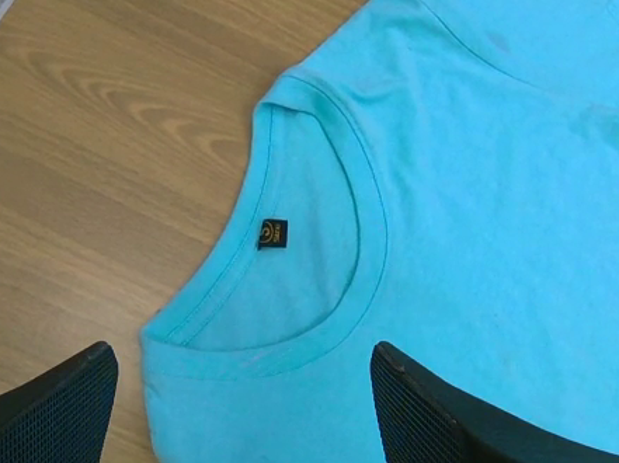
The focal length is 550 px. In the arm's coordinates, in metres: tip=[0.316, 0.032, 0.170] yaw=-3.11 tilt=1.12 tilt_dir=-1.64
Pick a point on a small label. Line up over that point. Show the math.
Small label: pixel (268, 233)
Where the gripper would land: (196, 389)
Error right in the picture ~ 0.039 m
Error up in the picture ~ 0.089 m
Picture right, in the arm's axes = (cos(yaw), sin(yaw)) = (cos(-3.11), sin(-3.11)) = (-1.000, -0.032)
Picture up, in the arm's axes = (-sin(yaw), cos(yaw)) = (0.032, -1.000)
Move = error right * picture right + error up * picture up = 0.039 * (-1.000, -0.032) + 0.089 * (0.032, -1.000) = (-0.036, -0.090) m
Target = tip + move = (0.316, 0.032) + (-0.036, -0.090) = (0.280, -0.058) m
Distance to move = sqrt((-0.036)**2 + (-0.090)**2) = 0.097 m
Lined up already (within 0.02 m)? 0.097 >= 0.02, so no
